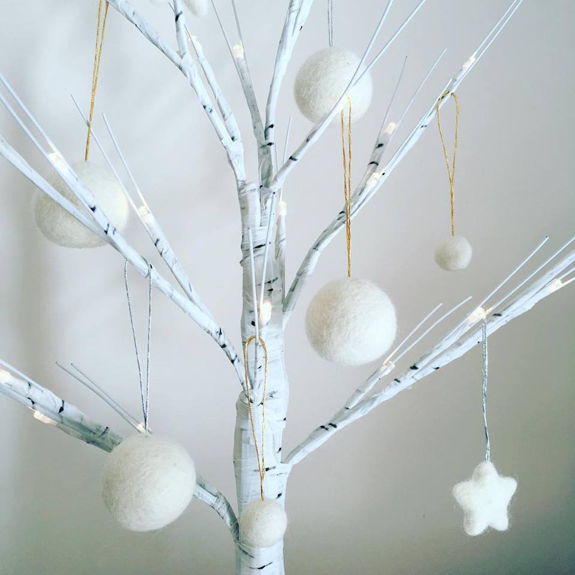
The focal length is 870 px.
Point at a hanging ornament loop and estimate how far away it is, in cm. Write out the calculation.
Position in the image: (348, 178)
Endpoints: (348, 96), (348, 275)
Size in the image = 275 - 96 = 179 px
Actual size ≈ 11.0 cm
Depth = focal length * actual size / size in the image = 870 * 11.0 / 179 = 53.5 cm
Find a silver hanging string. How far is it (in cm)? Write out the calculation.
Position in the image: (142, 386)
Endpoints: (126, 260), (147, 435)
Size in the image = sqrt((147 - 126)^2 + (435 - 260)^2) = 176 px
Actual size ≈ 9.5 cm
Depth = focal length * actual size / size in the image = 870 * 9.5 / 176 = 47.0 cm
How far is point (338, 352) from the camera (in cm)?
43.1
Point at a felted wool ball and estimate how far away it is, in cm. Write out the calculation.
Position in the image: (147, 483)
Endpoints: (121, 524), (173, 442)
Size in the image = sqrt((173 - 121)^2 + (524 - 442)^2) = 97 px
Actual size ≈ 4.8 cm
Depth = focal length * actual size / size in the image = 870 * 4.8 / 97 = 43.1 cm
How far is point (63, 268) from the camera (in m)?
0.637
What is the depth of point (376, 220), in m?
0.652
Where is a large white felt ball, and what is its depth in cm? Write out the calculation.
Position in the image: (69, 224)
Endpoints: (41, 230), (118, 185)
Size in the image = sqrt((118 - 41)^2 + (230 - 185)^2) = 89 px
Actual size ≈ 4.6 cm
Depth = focal length * actual size / size in the image = 870 * 4.6 / 89 = 45.0 cm
